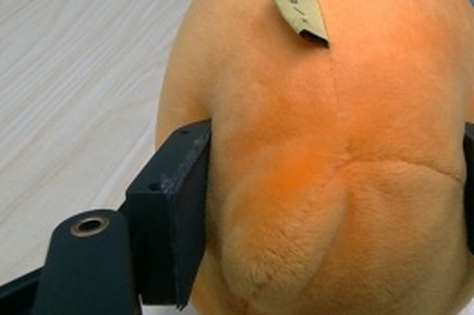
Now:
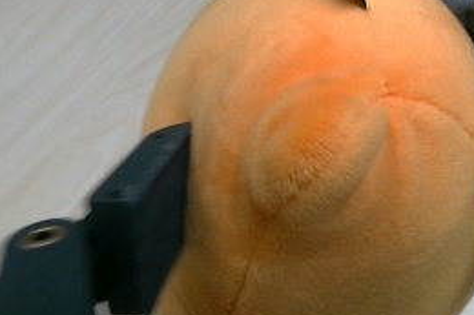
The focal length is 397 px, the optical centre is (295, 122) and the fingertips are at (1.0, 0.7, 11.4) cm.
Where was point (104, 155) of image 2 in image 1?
[151, 120]
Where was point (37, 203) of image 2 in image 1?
[94, 163]
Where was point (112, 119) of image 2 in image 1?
[156, 86]
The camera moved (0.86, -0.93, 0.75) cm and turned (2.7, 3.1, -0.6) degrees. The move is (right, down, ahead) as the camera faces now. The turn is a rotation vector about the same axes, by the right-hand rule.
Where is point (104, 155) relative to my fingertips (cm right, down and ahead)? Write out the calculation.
Same point in image 1: (151, 120)
Lens distortion: small
With the camera's turn undone = (151, 120) rotated by (-2.7, -3.1, 0.6) degrees = (126, 137)
Disparity in x = 126 − 104 = 22 px
Pixels from centre = 126 − 295 = -169 px
Depth = (focal length × move right − pixels from centre × move ahead) / disparity = (397 × 0.86 − (-169) × 0.75) / 22 = (341.42 − (-126.75)) / 22 = 468.17 / 22 = 21.3 cm
Right of the camera = (x − centre x) × depth / focal length = (104 − 295) × 21.3 / 397 = -10.2 cm
Down from the camera = (y − centre y) × depth / focal length = (155 − 122) × 21.3 / 397 = 1.8 cm
Offset = (right, down, depth) − fingertips = (-10.2, 1.8, 21.3) − (1.0, 0.7, 11.4) = (-11.2, 1.1, 9.9) cm
Between the fingers? no
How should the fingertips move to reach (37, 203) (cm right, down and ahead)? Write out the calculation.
Same point in image 1: (94, 163)
Lens distortion: small
With the camera's turn undone = (94, 163) rotated by (-2.7, -3.1, 0.6) degrees = (64, 181)
Disparity in x = 64 − 37 = 27 px
Pixels from centre = 64 − 295 = -231 px
Depth = (focal length × move right − pixels from centre × move ahead) / disparity = (397 × 0.86 − (-231) × 0.75) / 27 = (341.42 − (-173.25)) / 27 = 514.67 / 27 = 19.1 cm
Right of the camera ≈ -12.6 cm
Down from the camera ≈ 3.9 cm
Offset = (right, down, depth) − fingertips = (-12.6, 3.9, 19.1) − (1.0, 0.7, 11.4) = (-13.6, 3.2, 7.7) cm
Between the fingers? no
